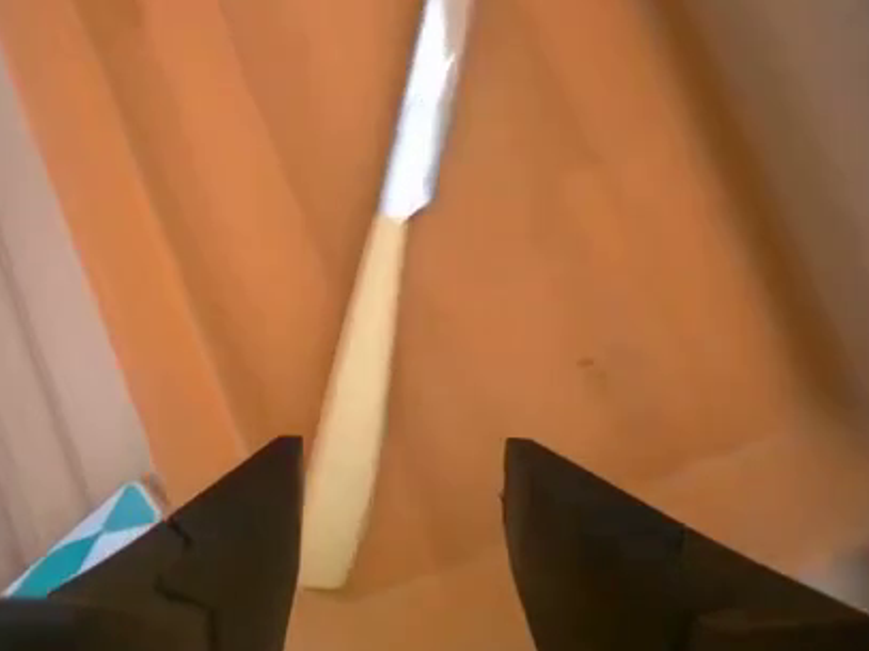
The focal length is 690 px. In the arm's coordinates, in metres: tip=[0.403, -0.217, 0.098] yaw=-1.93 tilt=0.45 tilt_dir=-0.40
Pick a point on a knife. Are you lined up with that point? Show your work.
Knife: at (372, 366)
Spot straight below the gripper: (379, 441)
Error right in the picture ≈ -0.002 m
Error up in the picture ≈ 0.022 m
Picture right, in the arm's axes = (cos(yaw), sin(yaw)) = (cos(-1.93), sin(-1.93)) = (-0.352, -0.936)
Picture up, in the arm's axes = (-sin(yaw), cos(yaw)) = (0.936, -0.352)
Move = error right × picture right + error up × picture up = -0.002 × (-0.352, -0.936) + 0.022 × (0.936, -0.352) = (0.021, -0.006) m
Goal = tip + move = (0.403, -0.217) + (0.021, -0.006) = (0.424, -0.223) m
Distance to move = √(0.021² + (-0.006)²) = 0.022 m
Lined up (within 0.02 m)? 0.022 ≥ 0.02, so no
